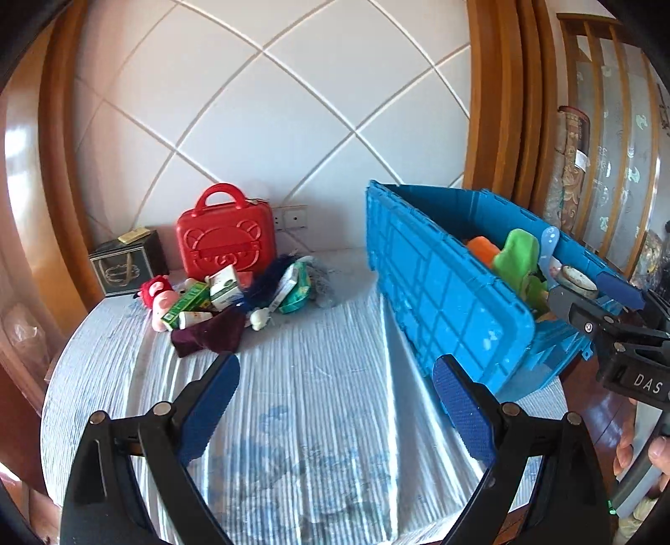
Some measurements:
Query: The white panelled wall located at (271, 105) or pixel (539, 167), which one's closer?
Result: white panelled wall located at (271, 105)
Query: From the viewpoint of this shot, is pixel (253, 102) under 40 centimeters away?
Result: No.
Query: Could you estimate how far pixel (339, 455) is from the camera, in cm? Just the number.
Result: 36.1
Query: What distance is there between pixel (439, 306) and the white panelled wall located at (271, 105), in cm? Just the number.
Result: 74.5
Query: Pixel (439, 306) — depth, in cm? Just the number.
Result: 34.7
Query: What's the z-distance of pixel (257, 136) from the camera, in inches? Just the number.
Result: 27.4
